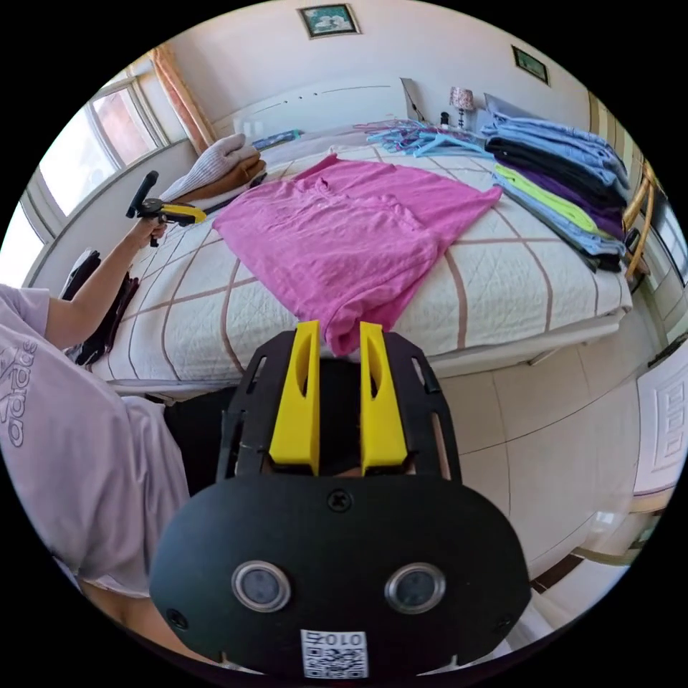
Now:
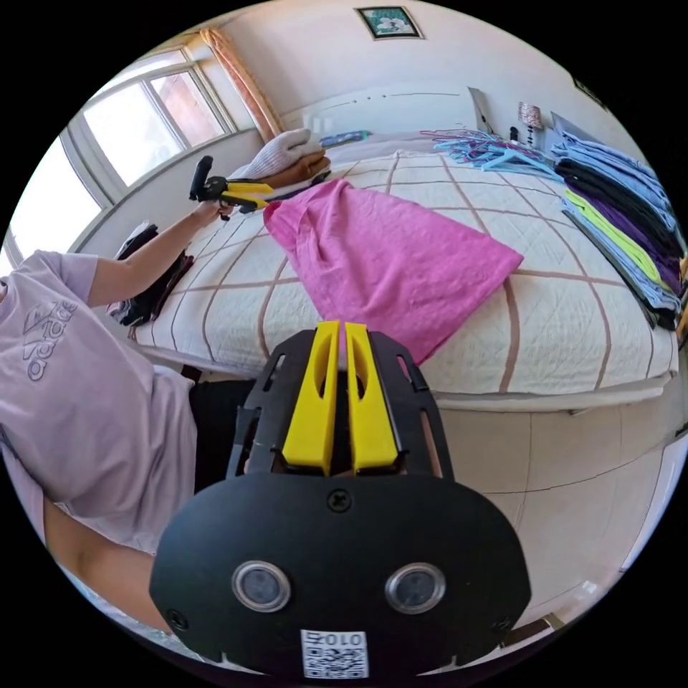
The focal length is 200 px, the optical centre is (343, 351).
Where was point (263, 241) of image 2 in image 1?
[209, 250]
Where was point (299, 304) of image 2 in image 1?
[259, 302]
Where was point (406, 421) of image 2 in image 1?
moved
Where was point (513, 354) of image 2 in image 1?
[463, 312]
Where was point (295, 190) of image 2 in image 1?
[235, 196]
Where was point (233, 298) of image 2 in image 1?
[190, 310]
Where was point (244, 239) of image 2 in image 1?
[188, 250]
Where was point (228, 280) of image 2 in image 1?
[180, 294]
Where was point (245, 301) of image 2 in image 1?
[203, 310]
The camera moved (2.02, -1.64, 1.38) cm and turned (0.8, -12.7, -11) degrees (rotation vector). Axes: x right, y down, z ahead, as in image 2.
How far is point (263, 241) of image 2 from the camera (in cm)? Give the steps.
In image 1: (209, 250)
Lens distortion: too large to triangulate
Estimated depth ≈ 43.1 cm
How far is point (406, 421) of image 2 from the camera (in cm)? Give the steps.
In image 1: it moved, so can't triangulate
Estimated depth ≈ 7.0 cm
